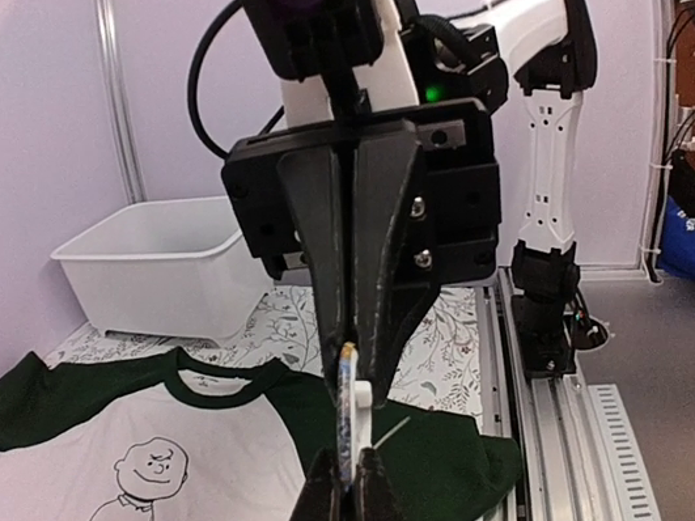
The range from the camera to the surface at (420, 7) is 63.8cm.
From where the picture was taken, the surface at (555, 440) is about 42.1cm away.
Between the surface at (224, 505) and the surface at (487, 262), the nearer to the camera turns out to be the surface at (487, 262).
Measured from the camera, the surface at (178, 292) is 60.7cm away.
